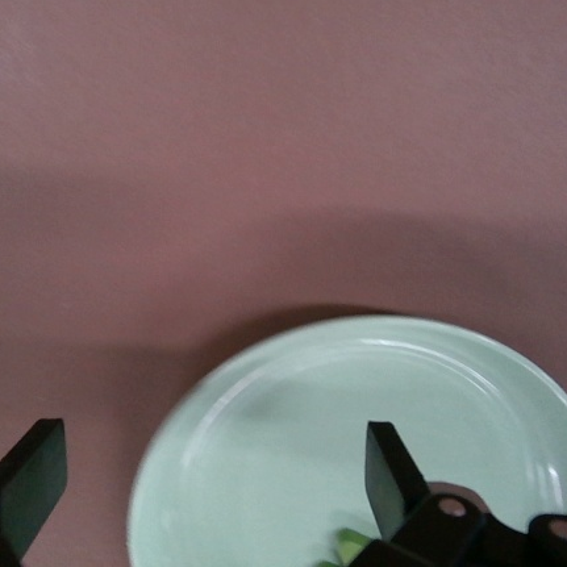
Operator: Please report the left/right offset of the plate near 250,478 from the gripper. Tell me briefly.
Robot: About 1.2 cm to the right.
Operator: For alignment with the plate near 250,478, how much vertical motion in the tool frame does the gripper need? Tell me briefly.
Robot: Target offset 4.2 cm down.
